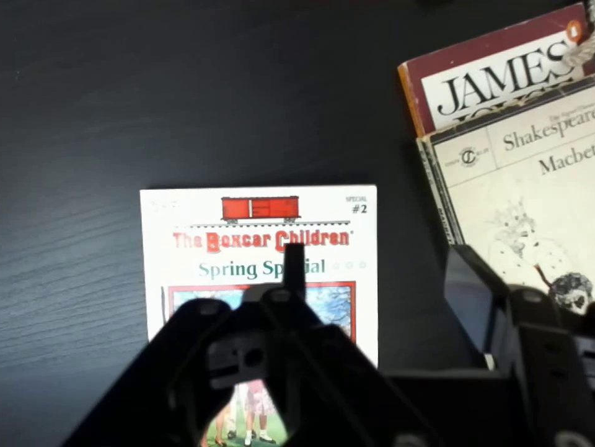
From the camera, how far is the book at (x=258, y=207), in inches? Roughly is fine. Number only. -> 10
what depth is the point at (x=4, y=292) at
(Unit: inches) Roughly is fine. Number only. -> 10
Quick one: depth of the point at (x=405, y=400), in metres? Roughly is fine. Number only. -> 0.08
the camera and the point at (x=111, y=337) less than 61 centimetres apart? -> yes
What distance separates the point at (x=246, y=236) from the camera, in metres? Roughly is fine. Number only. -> 0.27
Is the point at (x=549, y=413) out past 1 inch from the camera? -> yes
